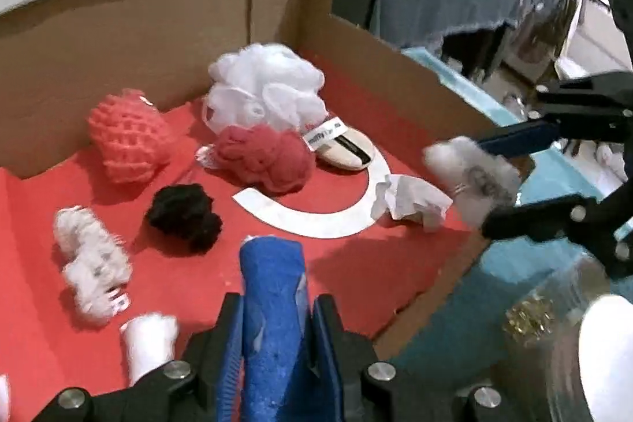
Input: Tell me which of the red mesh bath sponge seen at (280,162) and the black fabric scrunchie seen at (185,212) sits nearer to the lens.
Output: the black fabric scrunchie
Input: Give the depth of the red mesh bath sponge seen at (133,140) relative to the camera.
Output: 21.1 cm
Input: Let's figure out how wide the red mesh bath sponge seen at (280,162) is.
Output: 4.1 cm
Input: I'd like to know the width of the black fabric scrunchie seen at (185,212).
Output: 3.2 cm
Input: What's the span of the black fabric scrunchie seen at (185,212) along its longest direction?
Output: 4.5 cm
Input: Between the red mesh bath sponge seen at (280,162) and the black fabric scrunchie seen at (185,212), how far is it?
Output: 7.7 cm
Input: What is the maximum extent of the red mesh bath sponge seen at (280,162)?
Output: 7.2 cm
